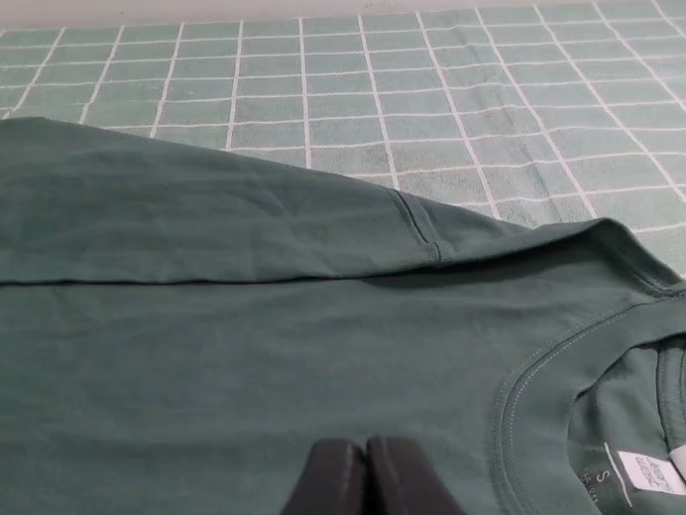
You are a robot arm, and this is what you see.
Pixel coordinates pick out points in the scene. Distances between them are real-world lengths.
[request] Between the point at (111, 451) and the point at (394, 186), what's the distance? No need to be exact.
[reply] Approximately 24 centimeters.
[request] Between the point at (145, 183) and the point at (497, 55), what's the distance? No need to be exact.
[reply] Approximately 31 centimeters.
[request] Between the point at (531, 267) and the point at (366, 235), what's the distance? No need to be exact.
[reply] Approximately 8 centimeters.
